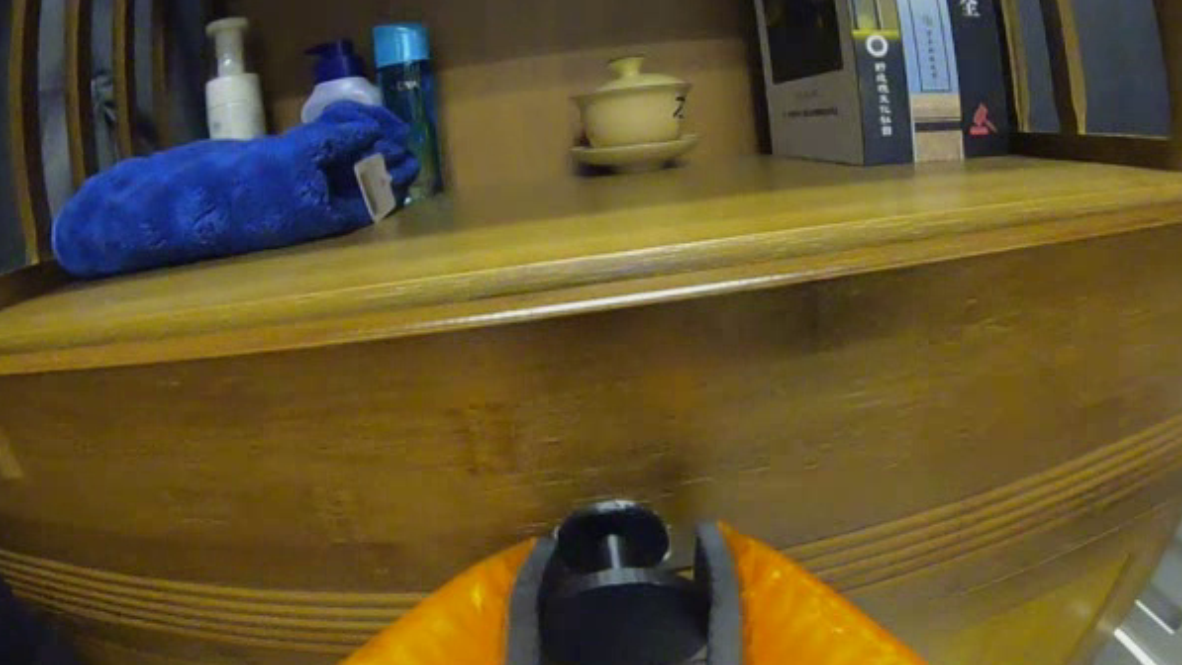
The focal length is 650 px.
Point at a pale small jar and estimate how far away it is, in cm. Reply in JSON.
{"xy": [634, 109], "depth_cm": 41.5}
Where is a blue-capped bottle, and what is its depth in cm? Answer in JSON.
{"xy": [404, 74], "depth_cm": 42.5}
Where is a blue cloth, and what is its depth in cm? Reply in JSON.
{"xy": [210, 198], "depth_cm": 24.7}
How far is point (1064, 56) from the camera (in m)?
0.28
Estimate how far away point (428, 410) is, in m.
0.16
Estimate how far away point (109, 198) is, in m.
0.25
